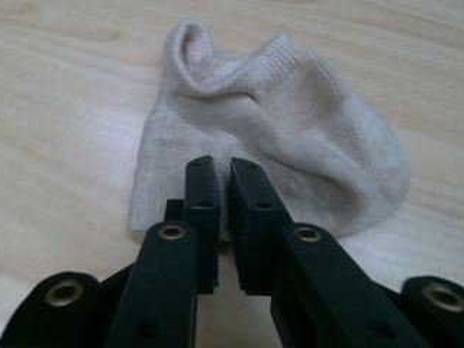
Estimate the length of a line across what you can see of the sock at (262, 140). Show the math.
Actual size ≈ 8.7 cm
Edge pixels: (147, 121), (407, 164)
Size in the image = √((407 − 147)² + (164 − 121)²) = 264 px
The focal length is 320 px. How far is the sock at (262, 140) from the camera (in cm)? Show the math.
Distance from the camera = focal length × actual size / size in the image = 320 × 8.7 / 264 = 10.5 cm
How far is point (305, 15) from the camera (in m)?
0.15
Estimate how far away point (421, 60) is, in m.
0.14
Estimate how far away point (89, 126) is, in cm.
13.0
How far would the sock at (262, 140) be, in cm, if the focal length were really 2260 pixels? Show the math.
Distance from the camera = focal length × actual size / size in the image = 2260 × 8.7 / 264 = 74.5 cm
